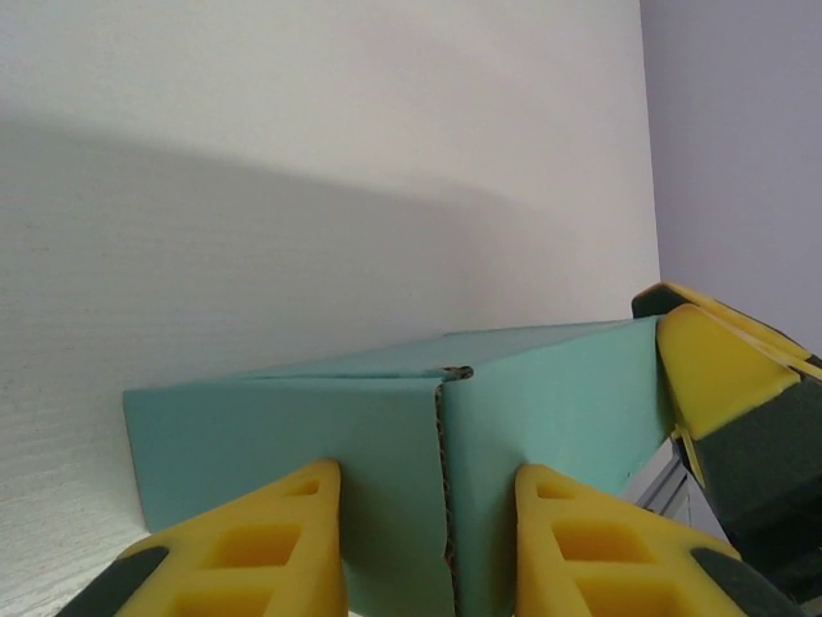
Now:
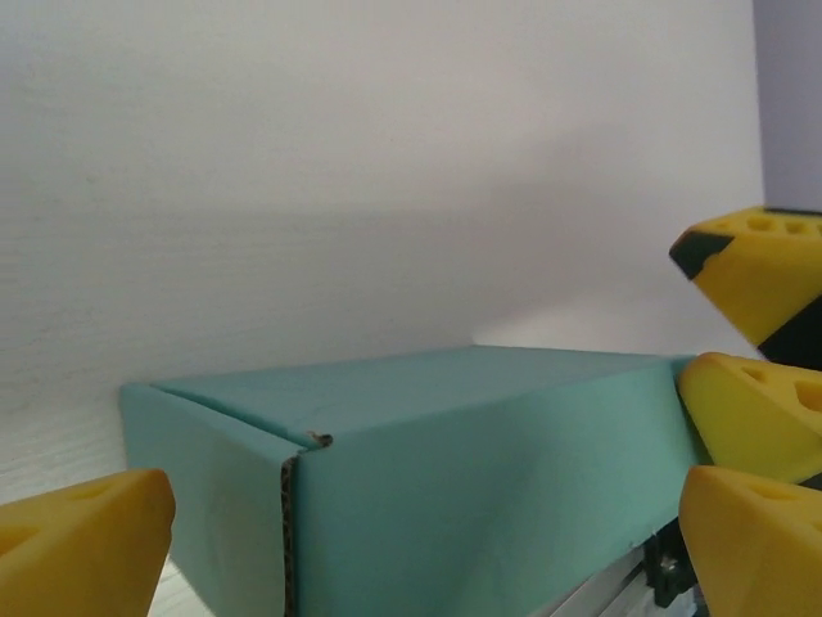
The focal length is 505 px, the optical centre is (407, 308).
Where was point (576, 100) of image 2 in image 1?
[534, 179]
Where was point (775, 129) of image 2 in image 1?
[676, 224]
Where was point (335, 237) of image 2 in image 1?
[316, 295]
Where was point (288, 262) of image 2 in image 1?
[265, 320]
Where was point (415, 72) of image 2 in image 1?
[402, 133]
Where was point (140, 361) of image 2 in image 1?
[82, 435]
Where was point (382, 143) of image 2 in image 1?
[367, 200]
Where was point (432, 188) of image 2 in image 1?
[410, 251]
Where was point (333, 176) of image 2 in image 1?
[318, 229]
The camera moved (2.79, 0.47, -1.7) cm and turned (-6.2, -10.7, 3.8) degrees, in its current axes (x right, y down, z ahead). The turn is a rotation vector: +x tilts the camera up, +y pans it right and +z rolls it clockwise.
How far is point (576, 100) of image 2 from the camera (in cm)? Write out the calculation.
Match in image 1: (534, 179)
Lens distortion: small
Without the rotation = (534, 179) rotated by (6.2, 10.7, -3.8) degrees = (635, 95)
Parallax in x = 635 - 576 = 59 px
Pixels from centre = 635 - 407 = 228 px
Depth = (focal length × move right - pixels from centre × move ahead) / parallax = (505 × 2.79 - 228 × (-1.7)) / 59 = (1408.95 - (-387.6)) / 59 = 1796.55 / 59 = 30.4 cm
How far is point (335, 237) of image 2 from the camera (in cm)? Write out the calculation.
Match in image 1: (316, 295)
Lens distortion: small
Without the rotation = (316, 295) rotated by (6.2, 10.7, -3.8) degrees = (408, 243)
Parallax in x = 408 - 335 = 73 px
Pixels from centre = 408 - 407 = 1 px
Depth = (focal length × move right - pixels from centre × move ahead) / parallax = (505 × 2.79 - 1 × (-1.7)) / 73 = (1408.95 - (-1.7)) / 73 = 1410.65 / 73 = 19.3 cm
